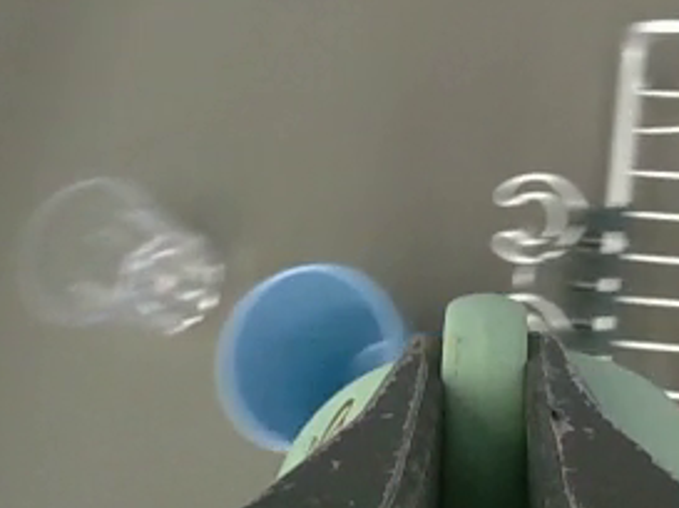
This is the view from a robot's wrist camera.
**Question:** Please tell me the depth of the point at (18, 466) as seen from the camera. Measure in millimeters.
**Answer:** It's 660 millimeters away.

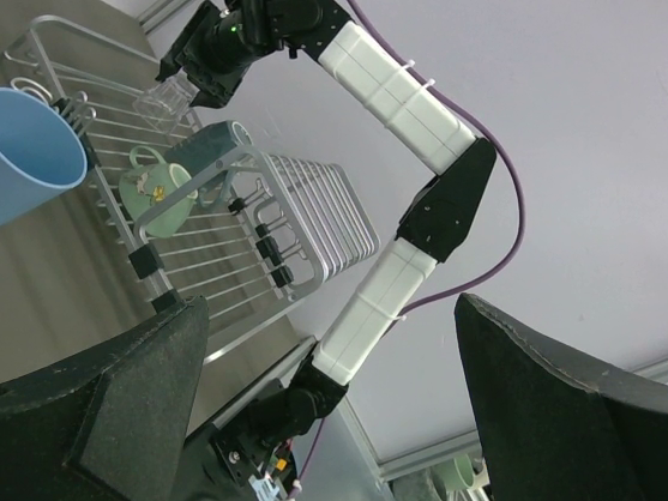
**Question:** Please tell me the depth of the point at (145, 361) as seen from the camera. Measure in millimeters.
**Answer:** It's 100 millimeters away.

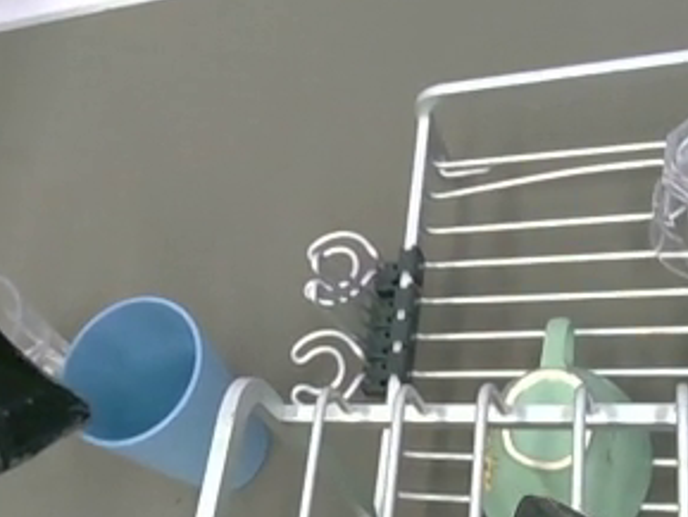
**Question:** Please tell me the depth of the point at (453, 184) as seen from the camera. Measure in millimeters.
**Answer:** It's 644 millimeters away.

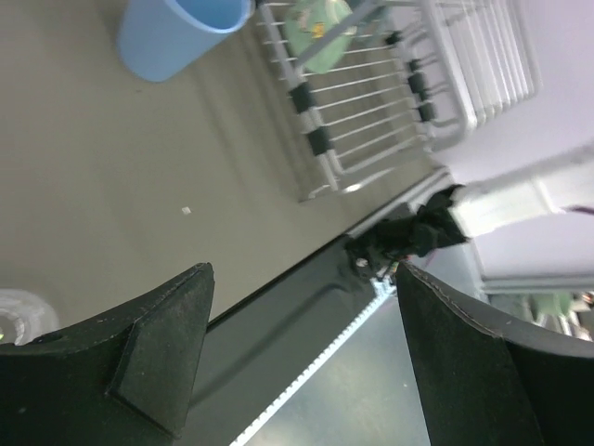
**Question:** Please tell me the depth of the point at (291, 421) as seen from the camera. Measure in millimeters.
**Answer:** It's 434 millimeters away.

